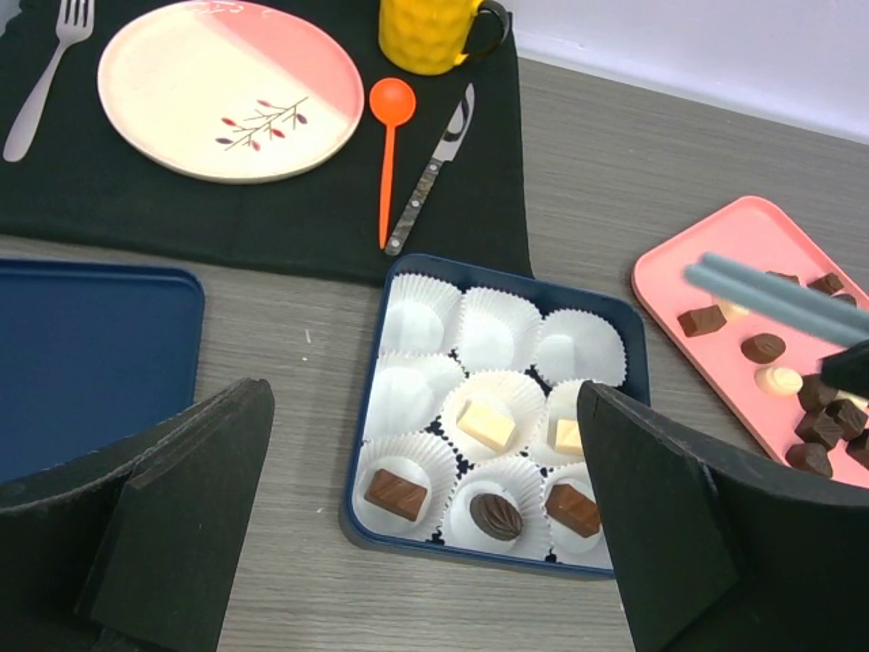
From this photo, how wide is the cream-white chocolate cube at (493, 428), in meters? Close to 0.024 m.
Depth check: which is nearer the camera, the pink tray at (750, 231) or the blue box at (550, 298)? The blue box is closer to the camera.
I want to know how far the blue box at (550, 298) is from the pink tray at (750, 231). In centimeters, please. Around 27.2 cm, point to point.
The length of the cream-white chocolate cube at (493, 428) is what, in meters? Best guess, 0.035 m.
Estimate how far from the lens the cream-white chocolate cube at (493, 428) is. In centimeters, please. It's 35.3 cm away.
